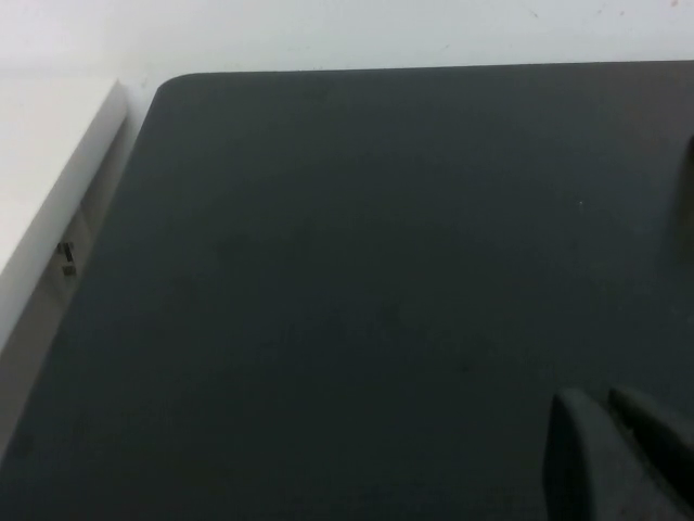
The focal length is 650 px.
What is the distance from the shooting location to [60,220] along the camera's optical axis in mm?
492

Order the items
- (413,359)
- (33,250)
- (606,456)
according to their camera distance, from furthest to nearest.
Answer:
(33,250)
(413,359)
(606,456)

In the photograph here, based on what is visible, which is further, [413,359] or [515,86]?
[515,86]

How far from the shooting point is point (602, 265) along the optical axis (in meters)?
0.37

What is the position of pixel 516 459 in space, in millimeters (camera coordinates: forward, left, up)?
(279, -74, -81)

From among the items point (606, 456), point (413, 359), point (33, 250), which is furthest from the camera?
point (33, 250)

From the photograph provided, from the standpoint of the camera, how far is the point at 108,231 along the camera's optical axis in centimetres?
41.3

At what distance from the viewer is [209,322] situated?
348 mm

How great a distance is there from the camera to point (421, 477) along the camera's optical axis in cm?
27.5

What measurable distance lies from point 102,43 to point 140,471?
448 mm

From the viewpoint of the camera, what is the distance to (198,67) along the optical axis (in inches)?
23.86

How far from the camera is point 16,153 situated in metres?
0.52

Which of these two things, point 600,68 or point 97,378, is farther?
point 600,68

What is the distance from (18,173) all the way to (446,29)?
0.37m

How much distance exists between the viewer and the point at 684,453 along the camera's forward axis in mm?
87

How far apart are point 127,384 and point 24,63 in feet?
1.42

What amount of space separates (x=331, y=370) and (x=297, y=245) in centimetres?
9.9

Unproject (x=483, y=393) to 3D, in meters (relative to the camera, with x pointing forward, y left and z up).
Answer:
(0.305, -0.065, -0.058)

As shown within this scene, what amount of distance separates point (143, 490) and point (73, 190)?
0.31m

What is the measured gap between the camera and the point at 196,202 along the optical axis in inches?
16.99

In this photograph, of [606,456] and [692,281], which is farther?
[692,281]

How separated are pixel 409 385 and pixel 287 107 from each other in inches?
11.51

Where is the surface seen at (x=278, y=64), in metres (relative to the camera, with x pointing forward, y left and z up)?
(0.600, 0.059, 0.187)
